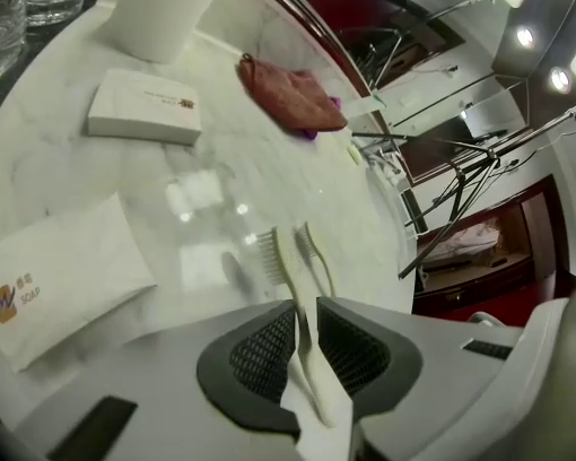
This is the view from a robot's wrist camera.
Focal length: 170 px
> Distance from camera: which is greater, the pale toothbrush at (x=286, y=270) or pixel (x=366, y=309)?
The pale toothbrush at (x=286, y=270) is more distant.
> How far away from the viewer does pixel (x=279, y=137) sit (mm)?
That's 193 mm.
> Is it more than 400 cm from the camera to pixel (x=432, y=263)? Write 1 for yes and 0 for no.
0
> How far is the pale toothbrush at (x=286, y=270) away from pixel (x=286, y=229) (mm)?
47 mm
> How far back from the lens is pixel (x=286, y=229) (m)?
0.151 m, roughly.
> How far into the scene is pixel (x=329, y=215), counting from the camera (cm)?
Pixel (x=329, y=215) sits about 21.5 cm away.
